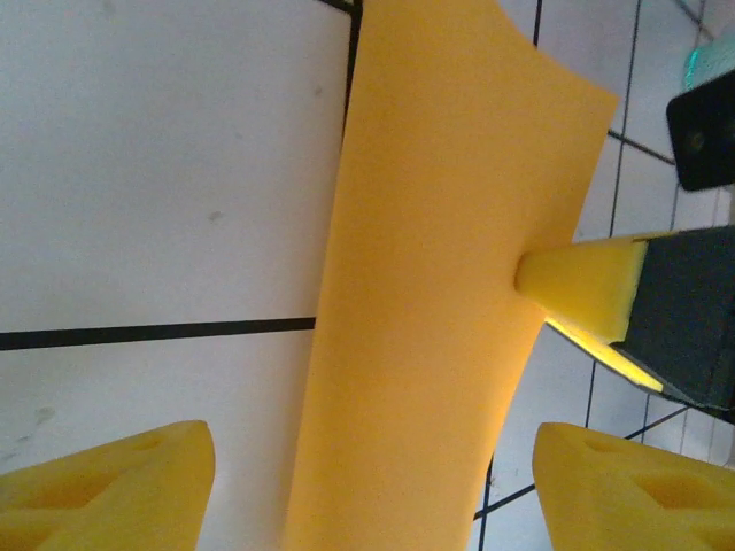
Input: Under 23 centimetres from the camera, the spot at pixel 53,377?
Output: yes
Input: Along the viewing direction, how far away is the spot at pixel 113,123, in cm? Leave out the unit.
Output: 10.5
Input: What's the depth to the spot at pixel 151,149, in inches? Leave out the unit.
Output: 4.4
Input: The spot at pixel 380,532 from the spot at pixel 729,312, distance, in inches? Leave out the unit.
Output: 5.4
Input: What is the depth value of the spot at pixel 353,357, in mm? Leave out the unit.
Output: 148
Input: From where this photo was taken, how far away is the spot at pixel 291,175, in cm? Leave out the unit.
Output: 13.6
